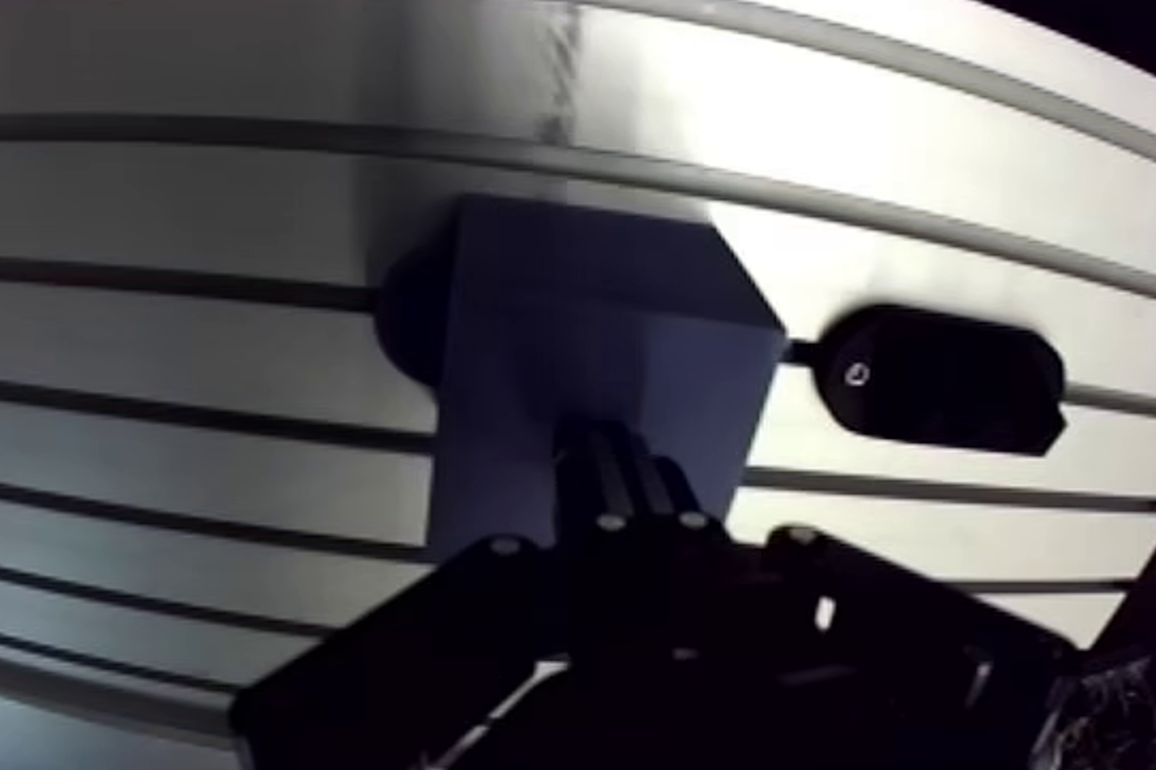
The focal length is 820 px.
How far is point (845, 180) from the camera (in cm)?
21.9
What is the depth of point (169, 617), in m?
0.324
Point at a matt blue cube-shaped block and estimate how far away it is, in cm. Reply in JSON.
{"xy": [615, 329], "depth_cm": 17.3}
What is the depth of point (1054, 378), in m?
0.233
